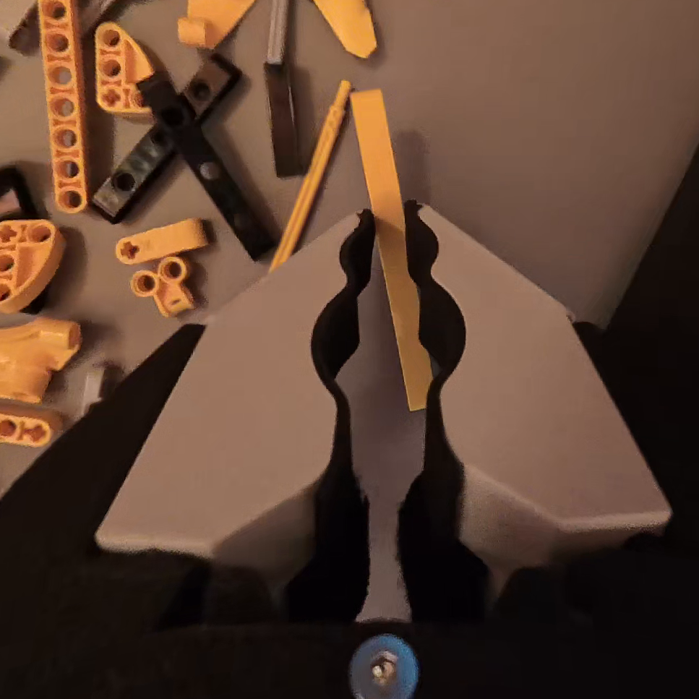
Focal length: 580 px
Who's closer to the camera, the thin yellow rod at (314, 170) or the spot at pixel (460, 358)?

the spot at pixel (460, 358)

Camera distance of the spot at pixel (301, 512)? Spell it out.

seven centimetres

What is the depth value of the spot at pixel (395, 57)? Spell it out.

sixteen centimetres

